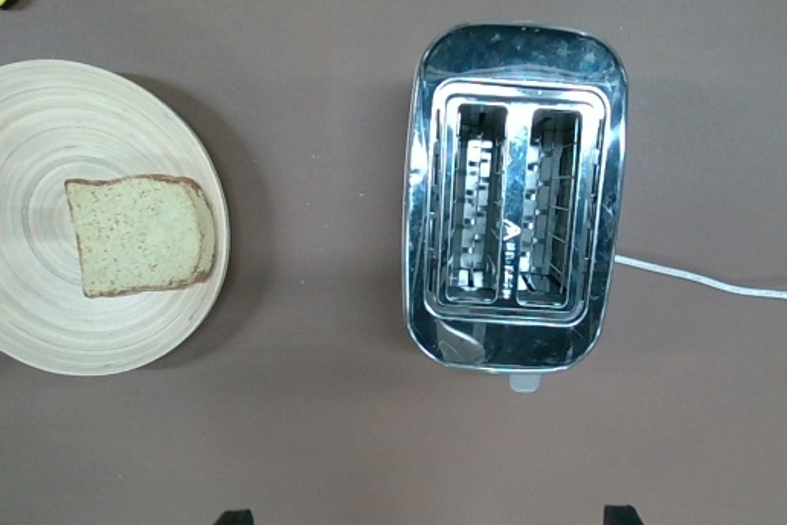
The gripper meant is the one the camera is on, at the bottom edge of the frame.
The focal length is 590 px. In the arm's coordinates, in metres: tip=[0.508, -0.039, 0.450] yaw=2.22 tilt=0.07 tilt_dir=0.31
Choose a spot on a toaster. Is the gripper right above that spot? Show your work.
Toaster: at (514, 196)
Where the gripper would land: (459, 316)
Gap right in the image ≈ 0.040 m
Gap up in the image ≈ 0.086 m
Image right, in the arm's axes = (cos(yaw), sin(yaw)) = (cos(2.22), sin(2.22)) = (-0.605, 0.797)
Image up, in the arm's axes = (-sin(yaw), cos(yaw)) = (-0.797, -0.605)
Move = gap right × image right + gap up × image up = 0.040 × (-0.605, 0.797) + 0.086 × (-0.797, -0.605) = (-0.093, -0.020) m
Goal = tip + move = (0.508, -0.039) + (-0.093, -0.020) = (0.415, -0.059) m
Distance to move = √((-0.093)² + (-0.020)²) = 0.095 m
Lined up (within 0.02 m)? 0.095 ≥ 0.02, so no
